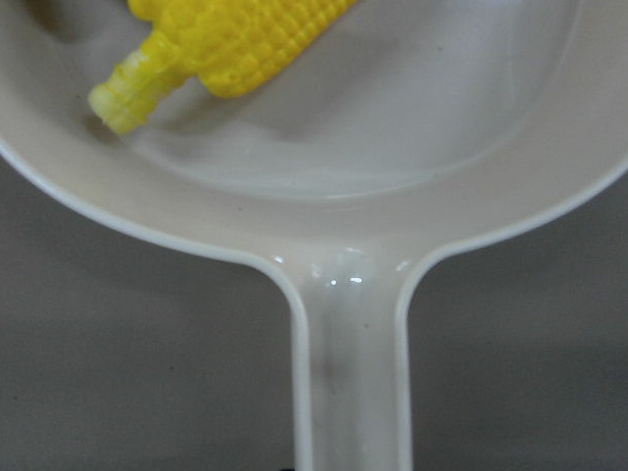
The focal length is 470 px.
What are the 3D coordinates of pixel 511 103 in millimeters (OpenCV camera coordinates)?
(78, -52, 189)

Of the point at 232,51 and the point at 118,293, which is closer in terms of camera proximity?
the point at 232,51

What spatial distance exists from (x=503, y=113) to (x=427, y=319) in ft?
0.30

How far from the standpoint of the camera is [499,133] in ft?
0.61

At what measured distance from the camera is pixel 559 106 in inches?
6.90

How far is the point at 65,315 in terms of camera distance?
0.624 feet

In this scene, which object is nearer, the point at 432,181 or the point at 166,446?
the point at 432,181

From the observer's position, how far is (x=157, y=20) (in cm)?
13.8

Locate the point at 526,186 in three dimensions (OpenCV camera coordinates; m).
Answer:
(0.067, -0.016, 0.151)

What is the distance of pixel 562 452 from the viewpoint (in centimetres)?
22.9

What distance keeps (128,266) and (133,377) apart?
1.90 inches

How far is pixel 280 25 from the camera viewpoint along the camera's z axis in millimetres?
150

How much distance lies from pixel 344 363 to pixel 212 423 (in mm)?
100

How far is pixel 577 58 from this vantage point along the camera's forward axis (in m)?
0.18

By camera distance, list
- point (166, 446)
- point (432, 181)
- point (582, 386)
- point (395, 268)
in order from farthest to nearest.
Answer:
point (582, 386) > point (166, 446) > point (432, 181) > point (395, 268)

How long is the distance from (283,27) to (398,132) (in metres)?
0.06

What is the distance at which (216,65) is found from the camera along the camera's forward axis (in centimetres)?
14.5

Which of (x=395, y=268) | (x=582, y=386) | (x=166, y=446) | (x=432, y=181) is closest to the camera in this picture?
(x=395, y=268)

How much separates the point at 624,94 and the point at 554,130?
0.90 inches

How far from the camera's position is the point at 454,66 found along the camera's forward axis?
18.6cm

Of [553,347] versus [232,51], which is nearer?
[232,51]

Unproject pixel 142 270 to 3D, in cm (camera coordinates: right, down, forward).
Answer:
(-6.9, 1.4, 19.0)

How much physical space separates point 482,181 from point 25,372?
0.19 metres
